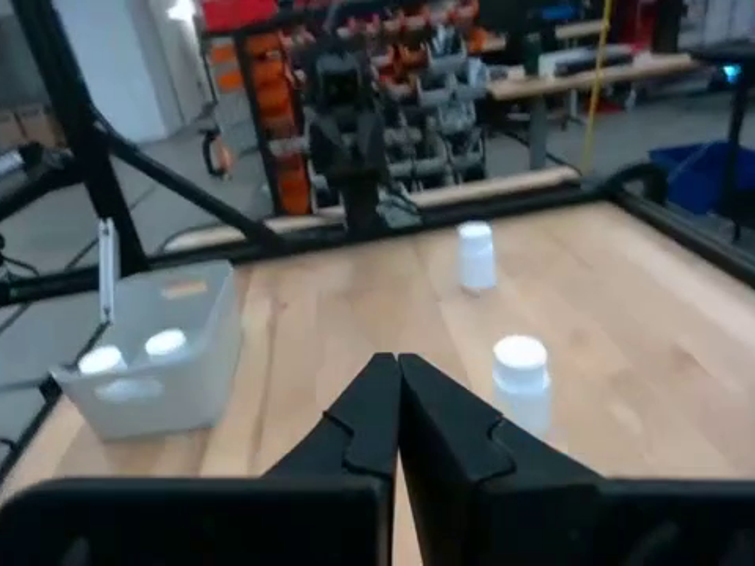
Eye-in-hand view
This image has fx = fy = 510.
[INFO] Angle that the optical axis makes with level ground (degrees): 28
